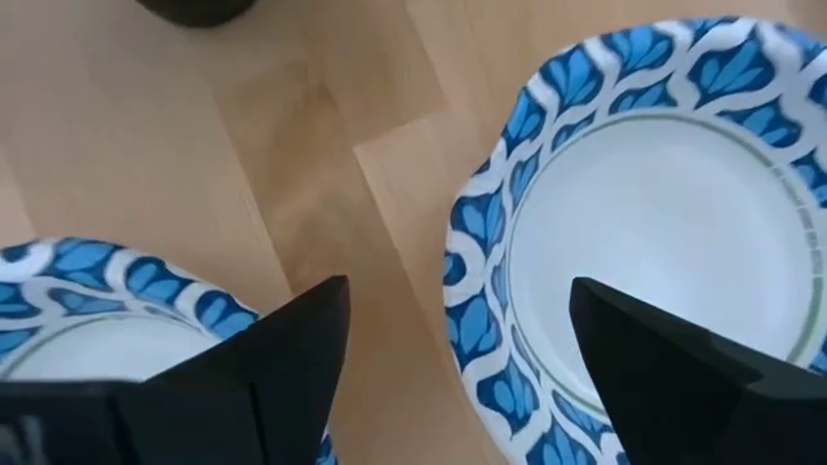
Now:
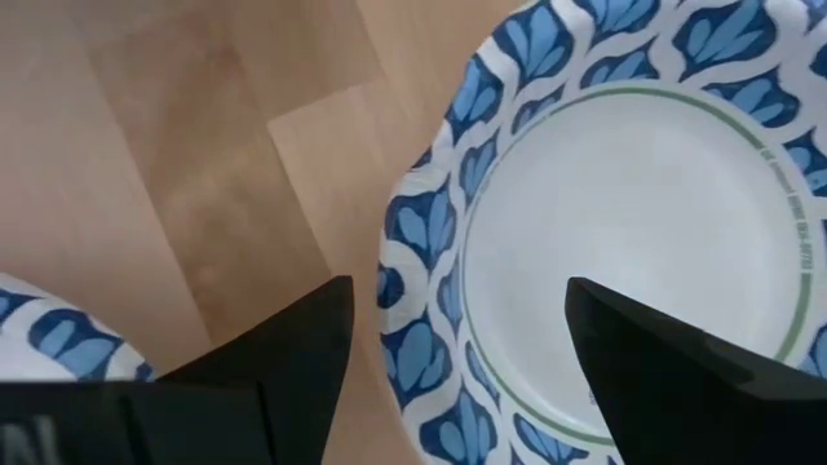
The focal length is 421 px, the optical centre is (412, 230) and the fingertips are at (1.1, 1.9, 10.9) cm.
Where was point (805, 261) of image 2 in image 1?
[817, 267]
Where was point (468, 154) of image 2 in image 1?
[516, 166]
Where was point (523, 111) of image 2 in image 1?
[561, 133]
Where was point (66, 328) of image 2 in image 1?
[220, 304]
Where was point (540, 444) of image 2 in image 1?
[576, 417]
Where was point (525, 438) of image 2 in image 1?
[563, 410]
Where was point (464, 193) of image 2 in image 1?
[512, 198]
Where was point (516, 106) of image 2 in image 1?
[555, 128]
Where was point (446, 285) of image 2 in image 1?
[496, 273]
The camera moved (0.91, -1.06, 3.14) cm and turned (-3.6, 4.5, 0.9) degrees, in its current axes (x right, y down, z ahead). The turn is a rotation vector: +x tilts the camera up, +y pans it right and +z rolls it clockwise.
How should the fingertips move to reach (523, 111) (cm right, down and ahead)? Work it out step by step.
Same point in image 1: (561, 133)
Lens distortion: small
Corrected for the turn = (561, 133) rotated by (3.6, -4.5, -0.9) degrees = (525, 105)
Shift in y = 105 - 111 = -6 px, too small to triangulate
Estimated depth ~ 13.2 cm
Right of the camera = (x - centre x) * depth / focal length = (523 - 412) * 13.2 / 421 = 3.5 cm
Down from the camera = (y - centre y) * depth / focal length = (111 - 230) * 13.2 / 421 = -3.7 cm
Offset = (right, down, depth) - fingertips = (3.5, -3.7, 13.2) - (1.1, 1.9, 10.9) = (2.4, -5.6, 2.3) cm
Is that point where the fingertips would close? no
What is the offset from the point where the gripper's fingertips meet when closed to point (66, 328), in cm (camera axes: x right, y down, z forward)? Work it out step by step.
Same point in image 1: (220, 304)
Lens distortion: small
Corrected for the turn = (220, 304) rotated by (3.6, -4.5, -0.9) degrees = (182, 283)
Shift in x = 182 - 66 = 116 px
Pixels from centre = 182 - 412 = -230 px
Depth = (focal length * move right - pixels from centre * move ahead) / shift = (421 * 0.91 - (-230) * 3.14) / 116 = (383.11 - (-722.2)) / 116 = 1105.31 / 116 = 9.5 cm
Right of the camera = (x - centre x) * depth / focal length = (66 - 412) * 9.5 / 421 = -7.8 cm
Down from the camera = (y - centre y) * depth / focal length = (328 - 230) * 9.5 / 421 = 2.2 cm
Offset = (right, down, depth) - fingertips = (-7.8, 2.2, 9.5) - (1.1, 1.9, 10.9) = (-8.9, 0.3, -1.4) cm
Is that point where the fingertips would close? no
